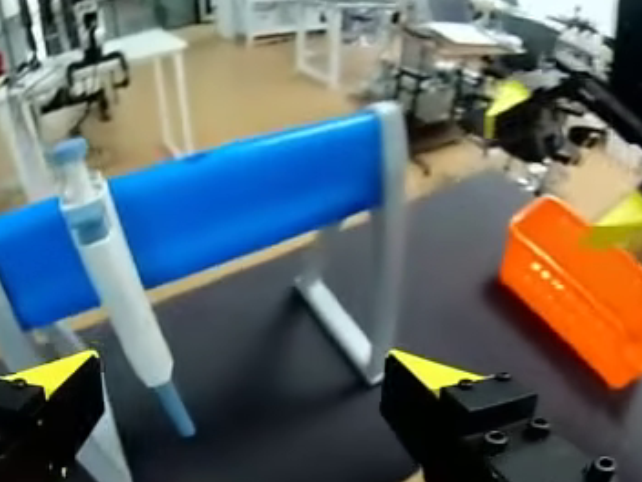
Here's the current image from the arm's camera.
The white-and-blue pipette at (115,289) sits 7in from the camera.
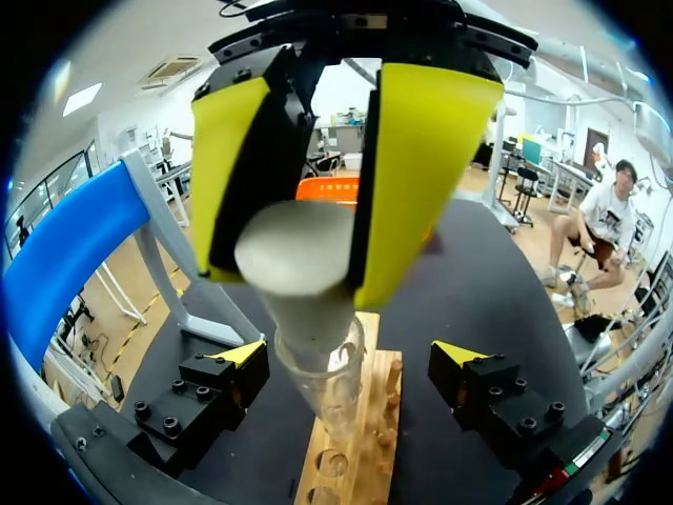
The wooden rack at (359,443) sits 6in from the camera.
